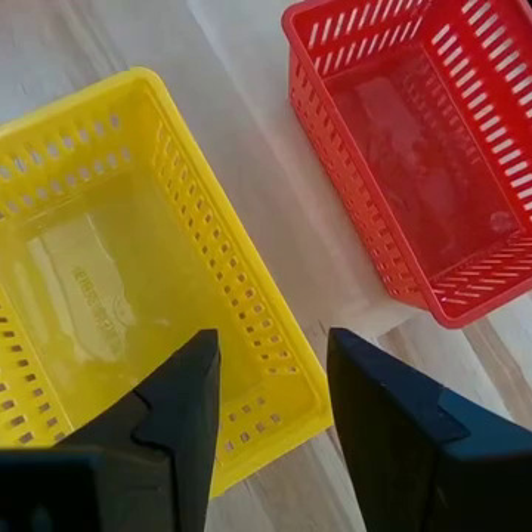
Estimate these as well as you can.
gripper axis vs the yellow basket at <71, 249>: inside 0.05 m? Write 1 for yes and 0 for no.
0

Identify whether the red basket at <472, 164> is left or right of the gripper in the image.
right

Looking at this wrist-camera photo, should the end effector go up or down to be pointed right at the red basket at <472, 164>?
up

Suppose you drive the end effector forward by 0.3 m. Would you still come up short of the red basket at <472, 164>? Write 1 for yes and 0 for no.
0

